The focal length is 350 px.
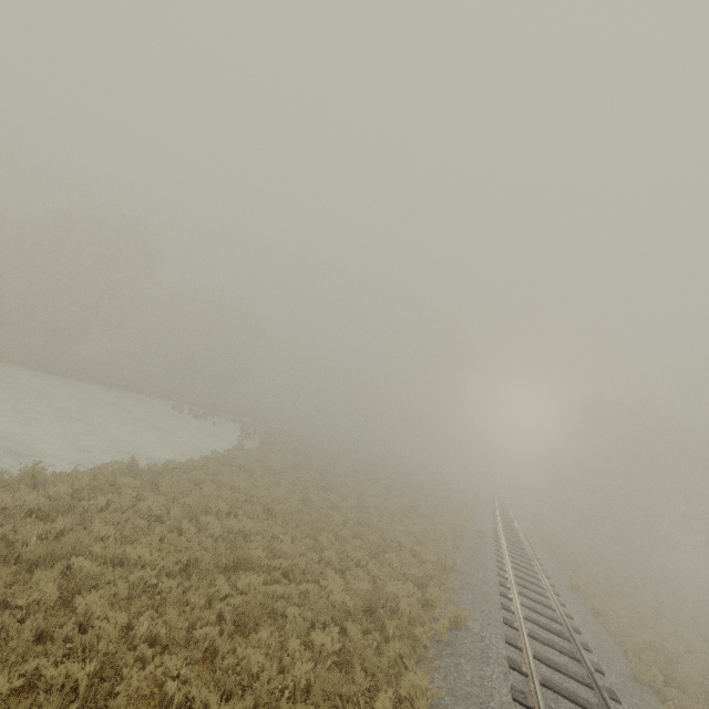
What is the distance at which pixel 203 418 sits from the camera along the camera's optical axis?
1368 inches

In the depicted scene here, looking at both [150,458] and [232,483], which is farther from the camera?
[150,458]

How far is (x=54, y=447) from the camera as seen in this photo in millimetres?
14336

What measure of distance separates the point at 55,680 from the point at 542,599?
597 inches

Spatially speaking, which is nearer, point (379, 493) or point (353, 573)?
point (353, 573)

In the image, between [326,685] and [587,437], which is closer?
[326,685]

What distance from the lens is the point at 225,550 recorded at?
9188mm

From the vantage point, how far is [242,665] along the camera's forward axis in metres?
5.86

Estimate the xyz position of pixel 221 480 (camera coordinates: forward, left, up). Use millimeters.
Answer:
(16141, 6078, -5725)

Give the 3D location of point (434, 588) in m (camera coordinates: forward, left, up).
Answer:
(10.95, -2.48, -7.24)

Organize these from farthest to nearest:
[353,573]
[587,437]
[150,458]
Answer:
1. [587,437]
2. [150,458]
3. [353,573]

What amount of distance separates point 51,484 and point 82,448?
21.0 feet

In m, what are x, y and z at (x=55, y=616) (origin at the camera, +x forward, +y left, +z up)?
(5.97, 5.03, -4.41)

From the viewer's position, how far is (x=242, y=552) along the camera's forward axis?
9305 millimetres

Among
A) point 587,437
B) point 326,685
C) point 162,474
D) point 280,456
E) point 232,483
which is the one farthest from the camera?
point 587,437

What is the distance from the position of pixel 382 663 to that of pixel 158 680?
4197 millimetres
